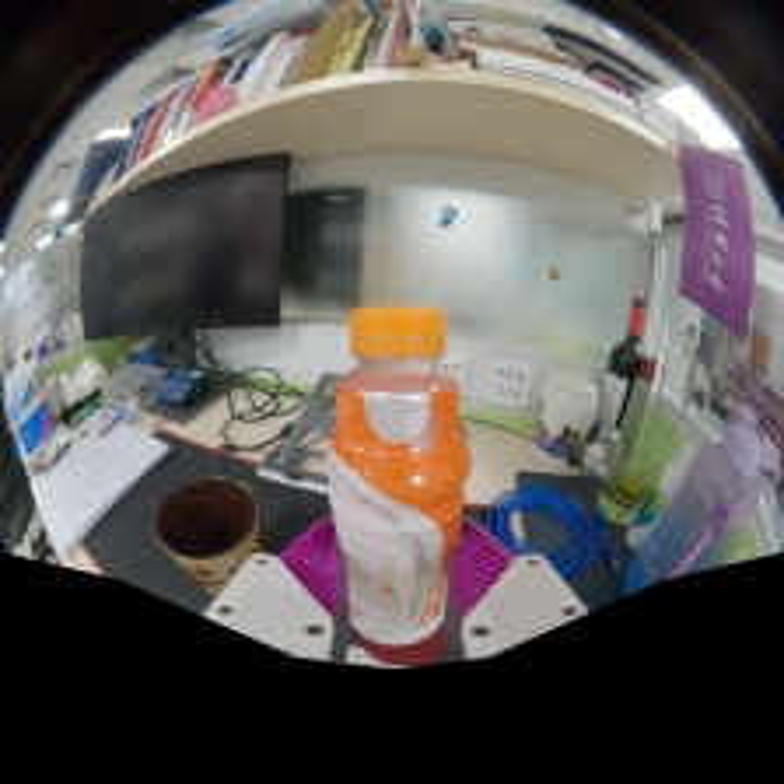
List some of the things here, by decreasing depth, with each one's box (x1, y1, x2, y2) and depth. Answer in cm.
- black monitor: [80, 154, 290, 340]; 40.6 cm
- white jar: [536, 371, 598, 458]; 39.3 cm
- dark wine bottle: [598, 298, 648, 430]; 37.7 cm
- blue cable coil: [486, 486, 620, 581]; 29.1 cm
- brown cup: [154, 480, 262, 595]; 22.1 cm
- purple plastic basket: [280, 518, 514, 623]; 9.8 cm

